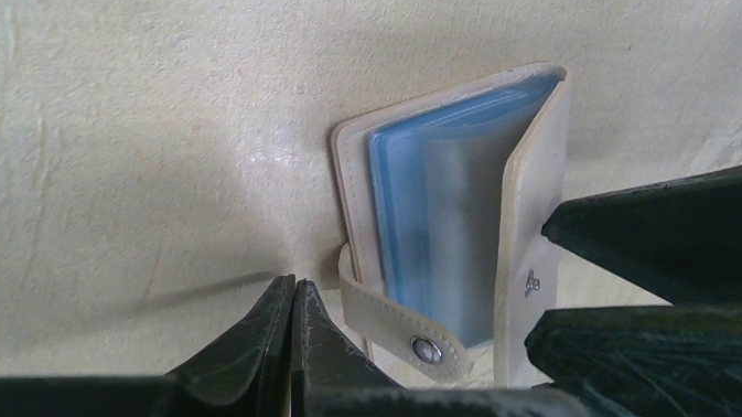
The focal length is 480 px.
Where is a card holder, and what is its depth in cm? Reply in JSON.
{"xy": [448, 159], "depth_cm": 16.0}
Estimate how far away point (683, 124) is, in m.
0.203
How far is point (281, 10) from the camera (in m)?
0.124
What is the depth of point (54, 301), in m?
0.135
